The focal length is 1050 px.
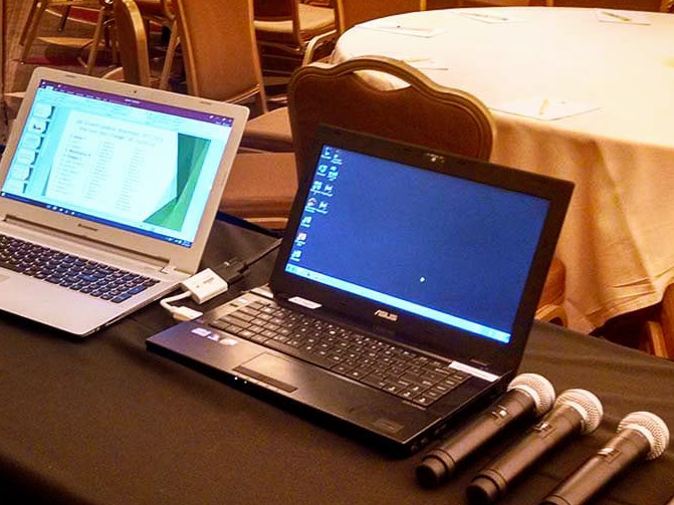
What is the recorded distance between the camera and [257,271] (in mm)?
1464

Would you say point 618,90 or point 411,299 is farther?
point 618,90

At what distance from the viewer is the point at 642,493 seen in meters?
0.98

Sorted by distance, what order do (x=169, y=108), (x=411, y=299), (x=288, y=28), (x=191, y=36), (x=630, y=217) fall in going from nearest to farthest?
(x=411, y=299), (x=169, y=108), (x=630, y=217), (x=191, y=36), (x=288, y=28)

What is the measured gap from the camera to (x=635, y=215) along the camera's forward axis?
2.30m

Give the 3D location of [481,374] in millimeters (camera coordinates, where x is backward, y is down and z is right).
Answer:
(-1150, 135, 159)

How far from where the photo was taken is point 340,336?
1.23m

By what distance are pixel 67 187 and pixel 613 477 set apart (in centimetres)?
91

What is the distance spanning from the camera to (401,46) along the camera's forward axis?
2.98 metres

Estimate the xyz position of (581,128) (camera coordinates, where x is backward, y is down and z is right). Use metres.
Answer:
(-2.31, -0.28, 0.54)

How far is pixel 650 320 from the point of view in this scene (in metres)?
2.37

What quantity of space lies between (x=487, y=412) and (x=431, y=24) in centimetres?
244

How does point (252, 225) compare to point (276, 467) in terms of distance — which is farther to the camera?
point (252, 225)

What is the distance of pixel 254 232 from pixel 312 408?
1.87 feet

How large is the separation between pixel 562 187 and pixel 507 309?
0.49 ft

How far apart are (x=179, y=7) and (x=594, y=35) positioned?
1.29 metres

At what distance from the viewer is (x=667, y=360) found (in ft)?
4.14

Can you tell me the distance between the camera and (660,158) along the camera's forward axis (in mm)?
2233

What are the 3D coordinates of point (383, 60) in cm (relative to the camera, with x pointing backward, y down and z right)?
(-193, -35, 8)

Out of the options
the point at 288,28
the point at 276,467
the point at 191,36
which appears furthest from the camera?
the point at 288,28

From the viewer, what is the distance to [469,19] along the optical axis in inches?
137

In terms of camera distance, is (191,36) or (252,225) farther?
(191,36)

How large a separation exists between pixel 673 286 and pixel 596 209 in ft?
0.79
